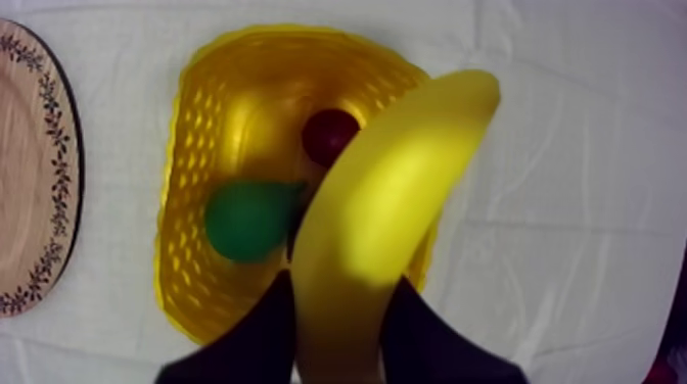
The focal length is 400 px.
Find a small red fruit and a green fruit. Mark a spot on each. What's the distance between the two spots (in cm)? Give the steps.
Small red fruit: pixel (328, 134), depth ≈ 29.2 cm
Green fruit: pixel (246, 220), depth ≈ 26.9 cm
Difference across the image ≈ 8.4 cm
Depth difference = 29.2 - 26.9 = 2.3 cm
Straight-line distance = √(difference across the image² + depth difference²) = √(8.4² + 2.3²) = 8.7 cm
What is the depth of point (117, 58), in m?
0.28
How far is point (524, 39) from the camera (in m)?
0.35
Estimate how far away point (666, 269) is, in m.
0.46
